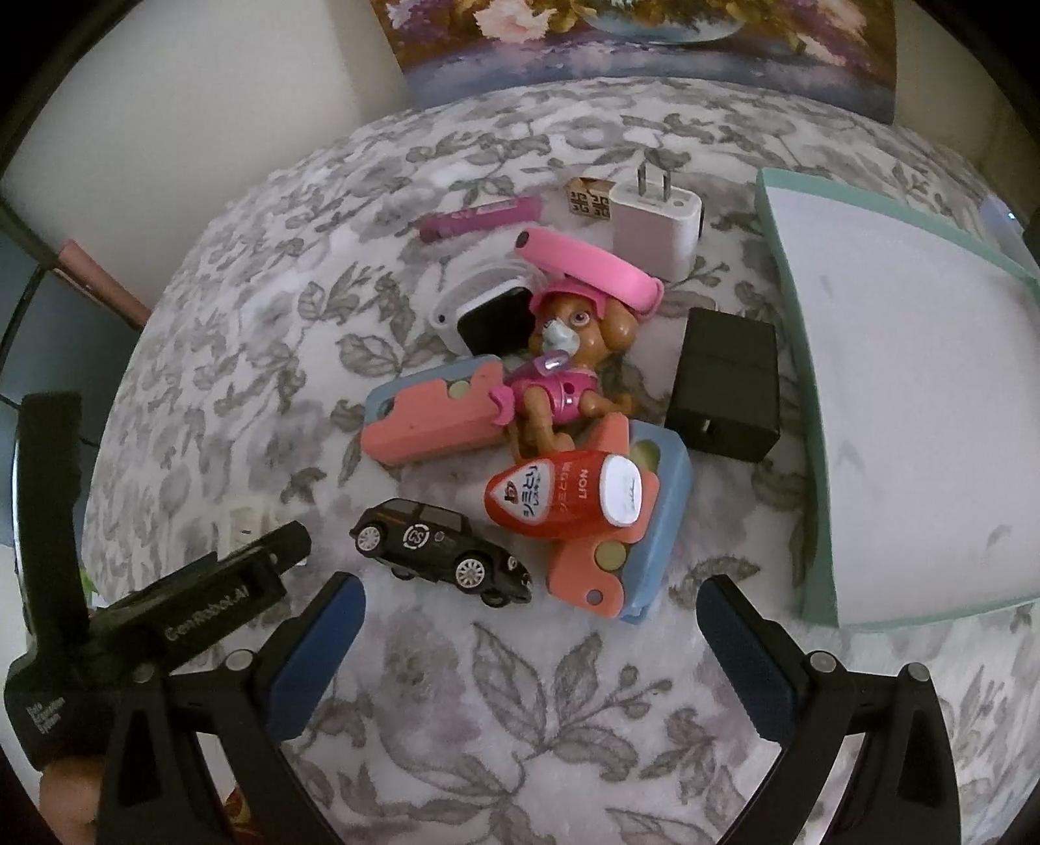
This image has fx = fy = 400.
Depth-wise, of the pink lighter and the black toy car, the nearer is the black toy car.
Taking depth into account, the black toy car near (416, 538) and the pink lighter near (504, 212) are 7.8in apart.
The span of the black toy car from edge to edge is 1.0in.
